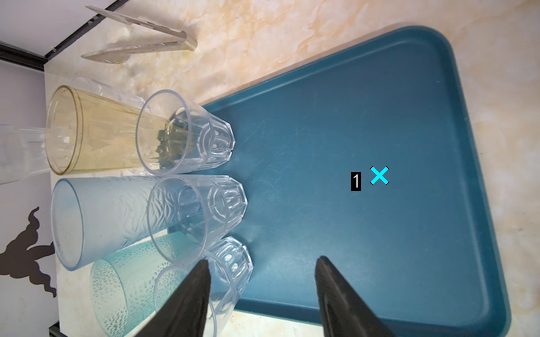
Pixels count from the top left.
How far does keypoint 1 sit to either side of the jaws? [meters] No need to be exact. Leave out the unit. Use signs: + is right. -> +0.12
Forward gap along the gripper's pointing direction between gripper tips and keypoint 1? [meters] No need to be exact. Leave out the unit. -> 0.10
